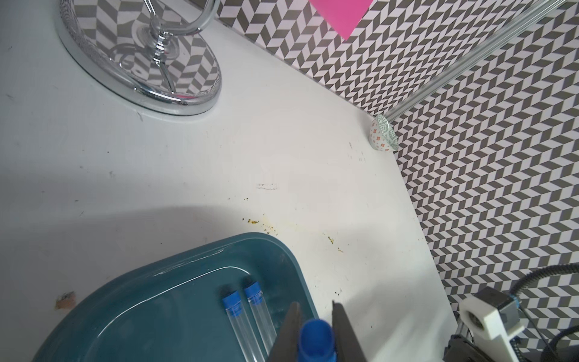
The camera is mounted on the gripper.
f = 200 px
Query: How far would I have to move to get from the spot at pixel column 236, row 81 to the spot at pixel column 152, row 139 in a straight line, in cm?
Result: 18.2 cm
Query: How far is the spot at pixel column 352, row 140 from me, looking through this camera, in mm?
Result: 572 mm
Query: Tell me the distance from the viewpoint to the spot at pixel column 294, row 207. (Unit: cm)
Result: 32.6 cm
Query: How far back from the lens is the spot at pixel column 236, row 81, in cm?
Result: 34.3 cm
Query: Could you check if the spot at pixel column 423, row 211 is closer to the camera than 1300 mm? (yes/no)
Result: Yes
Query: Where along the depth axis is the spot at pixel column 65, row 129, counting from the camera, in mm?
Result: 174 mm
